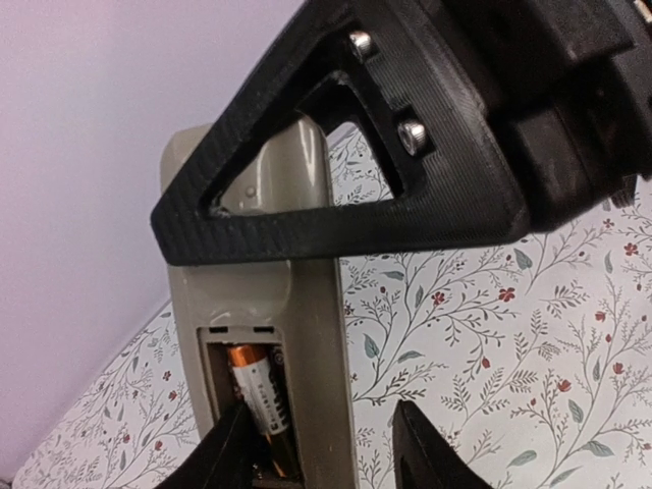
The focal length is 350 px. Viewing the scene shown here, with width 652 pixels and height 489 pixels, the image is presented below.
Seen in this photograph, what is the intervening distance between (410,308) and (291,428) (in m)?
0.303

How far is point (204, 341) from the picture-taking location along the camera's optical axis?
0.086m

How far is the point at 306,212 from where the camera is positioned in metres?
0.069

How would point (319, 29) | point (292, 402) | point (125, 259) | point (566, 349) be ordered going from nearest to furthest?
point (319, 29) → point (292, 402) → point (566, 349) → point (125, 259)

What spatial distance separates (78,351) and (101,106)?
0.422 m

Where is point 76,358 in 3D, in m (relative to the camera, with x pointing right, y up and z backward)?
(-0.445, -0.214, -0.496)

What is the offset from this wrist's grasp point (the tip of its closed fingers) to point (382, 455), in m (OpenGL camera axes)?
(0.053, -0.142, -0.176)

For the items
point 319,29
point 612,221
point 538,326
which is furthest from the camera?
point 612,221

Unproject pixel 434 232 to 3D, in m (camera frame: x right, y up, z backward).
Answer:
(0.020, 0.001, -0.059)

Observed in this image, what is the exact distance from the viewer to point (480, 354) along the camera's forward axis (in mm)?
297

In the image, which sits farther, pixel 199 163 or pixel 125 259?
pixel 125 259

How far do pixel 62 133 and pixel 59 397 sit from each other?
476 millimetres

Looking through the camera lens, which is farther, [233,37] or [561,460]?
[233,37]

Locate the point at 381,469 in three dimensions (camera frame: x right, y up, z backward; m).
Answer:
(0.052, -0.203, -0.260)

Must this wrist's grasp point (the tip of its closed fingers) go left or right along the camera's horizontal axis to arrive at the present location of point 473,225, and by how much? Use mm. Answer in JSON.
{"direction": "right", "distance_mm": 25}

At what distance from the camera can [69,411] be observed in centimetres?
47.3

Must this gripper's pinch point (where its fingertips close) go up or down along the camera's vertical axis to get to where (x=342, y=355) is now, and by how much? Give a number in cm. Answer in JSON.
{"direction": "up", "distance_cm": 2.3}

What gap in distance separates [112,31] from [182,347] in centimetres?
55.1

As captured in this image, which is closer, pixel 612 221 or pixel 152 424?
pixel 612 221

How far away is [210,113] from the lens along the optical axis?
0.553 metres

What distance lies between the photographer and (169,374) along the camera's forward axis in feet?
1.462

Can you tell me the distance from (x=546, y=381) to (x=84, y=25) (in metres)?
0.728

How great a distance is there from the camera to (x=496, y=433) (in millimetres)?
239

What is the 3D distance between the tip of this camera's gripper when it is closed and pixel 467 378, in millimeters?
247

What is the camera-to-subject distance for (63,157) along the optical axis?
1.367ft

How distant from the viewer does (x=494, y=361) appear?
0.285m

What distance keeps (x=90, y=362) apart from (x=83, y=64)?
508 millimetres
